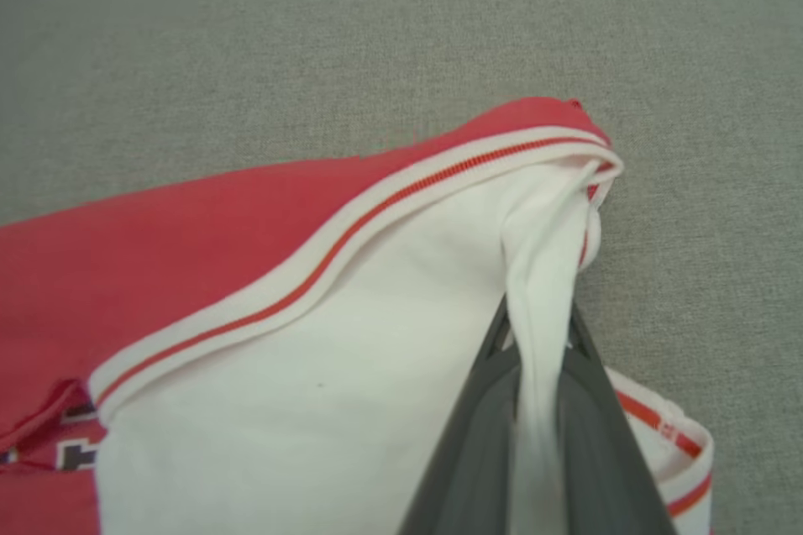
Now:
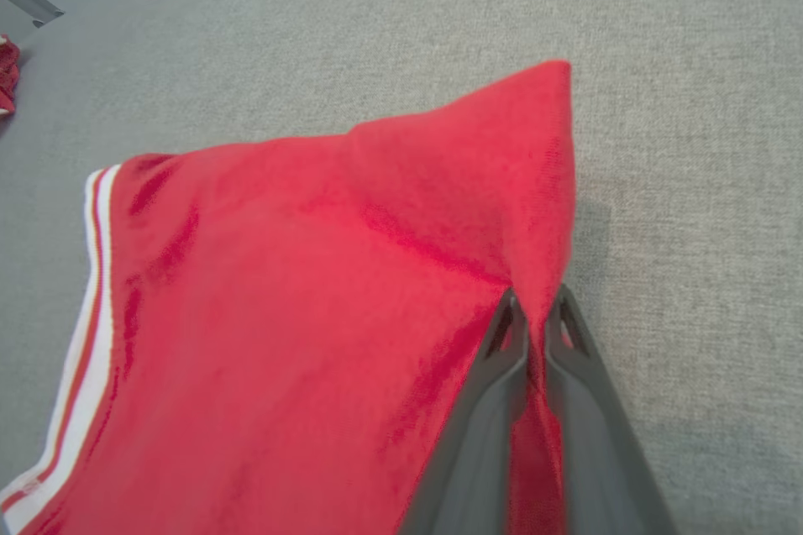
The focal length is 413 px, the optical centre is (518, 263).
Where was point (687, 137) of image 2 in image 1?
[292, 127]
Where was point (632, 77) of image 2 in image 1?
[257, 85]
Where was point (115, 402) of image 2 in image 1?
out of view
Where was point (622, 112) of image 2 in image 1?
[246, 112]
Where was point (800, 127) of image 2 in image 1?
[373, 113]
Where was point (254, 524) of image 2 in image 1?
out of view
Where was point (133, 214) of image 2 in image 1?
out of view
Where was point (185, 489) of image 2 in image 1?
out of view
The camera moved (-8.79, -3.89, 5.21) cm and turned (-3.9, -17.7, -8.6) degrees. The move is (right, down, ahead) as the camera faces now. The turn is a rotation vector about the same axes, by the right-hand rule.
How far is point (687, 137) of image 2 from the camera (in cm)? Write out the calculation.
Same point in image 1: (292, 127)
Lens distortion: small
With the camera's turn undone = (292, 127) rotated by (3.9, 17.7, 8.6) degrees = (456, 90)
Disparity in x = 456 - 687 = -231 px
Pixels from centre = 456 - 518 = -62 px
Depth = (focal length · move right - pixels from centre · move ahead) / disparity = (413 · (-8.79) - (-62) · 5.21) / (-231) = (-3630.27 - (-323.02)) / (-231) = -3307.25 / (-231) = 14.3 cm
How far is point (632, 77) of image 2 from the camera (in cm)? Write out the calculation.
Same point in image 1: (257, 85)
Lens distortion: small
With the camera's turn undone = (257, 85) rotated by (3.9, 17.7, 8.6) degrees = (432, 50)
Disparity in x = 432 - 632 = -200 px
Pixels from centre = 432 - 518 = -86 px
Depth = (focal length · move right - pixels from centre · move ahead) / disparity = (413 · (-8.79) - (-86) · 5.21) / (-200) = (-3630.27 - (-448.06)) / (-200) = -3182.21 / (-200) = 15.9 cm
